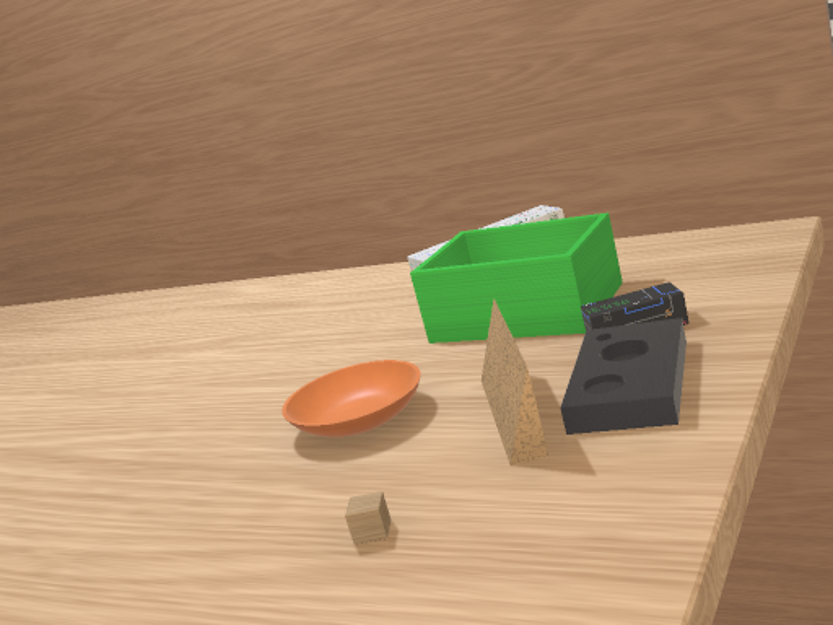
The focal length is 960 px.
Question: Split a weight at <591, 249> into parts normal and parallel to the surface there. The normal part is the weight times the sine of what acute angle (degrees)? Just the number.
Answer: 1

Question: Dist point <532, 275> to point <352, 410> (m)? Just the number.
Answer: 0.173

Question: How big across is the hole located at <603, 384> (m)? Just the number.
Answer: 0.027

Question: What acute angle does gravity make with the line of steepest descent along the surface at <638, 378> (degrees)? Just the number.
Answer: 90

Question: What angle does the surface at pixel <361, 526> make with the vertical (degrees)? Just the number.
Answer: 0

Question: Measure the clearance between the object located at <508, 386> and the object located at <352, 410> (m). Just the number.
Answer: 0.046

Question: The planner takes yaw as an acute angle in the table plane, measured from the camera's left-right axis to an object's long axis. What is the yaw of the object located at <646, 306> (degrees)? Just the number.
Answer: 5

